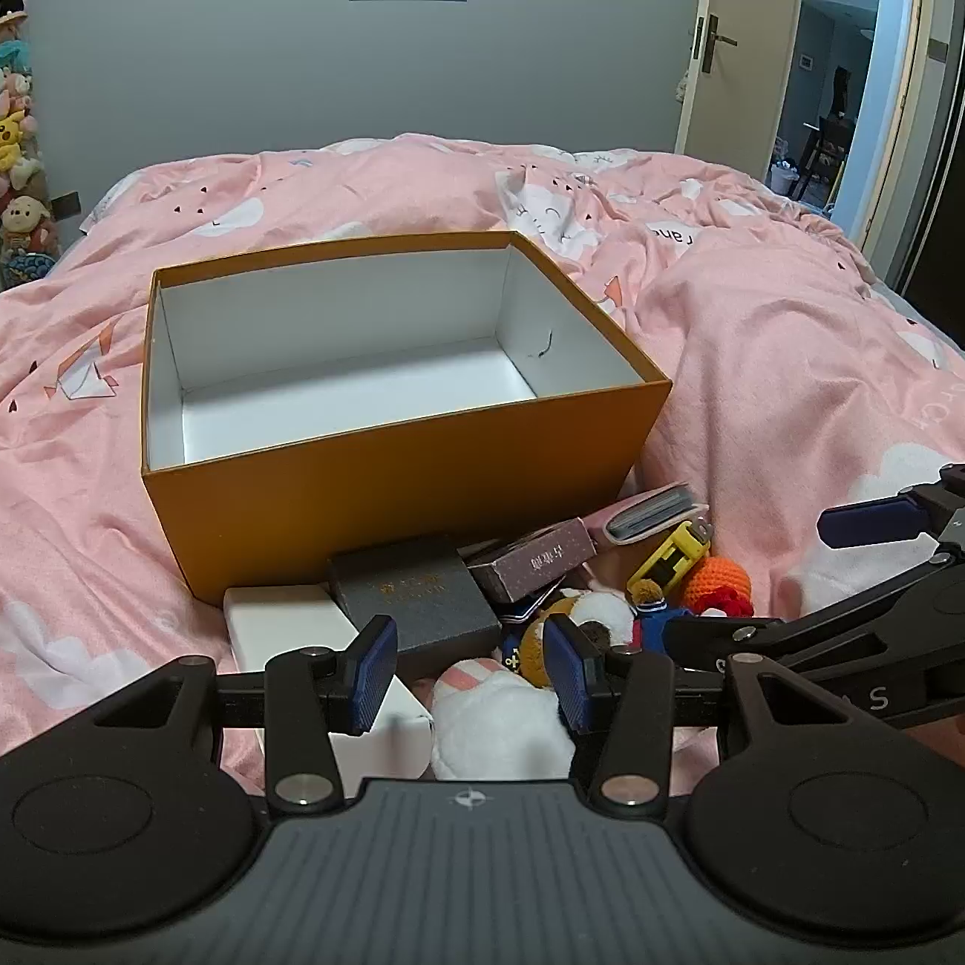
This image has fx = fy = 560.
If you traced a finger across the picture starting from its left side, would it hit the pink card wallet after the white plush?

yes

Which way should the yellow tape measure slide to get closer to the centre of the photo, right or left?

left

For the slowest grab of the yellow tape measure, should the gripper parked at the left or right edge of the picture be used?

left

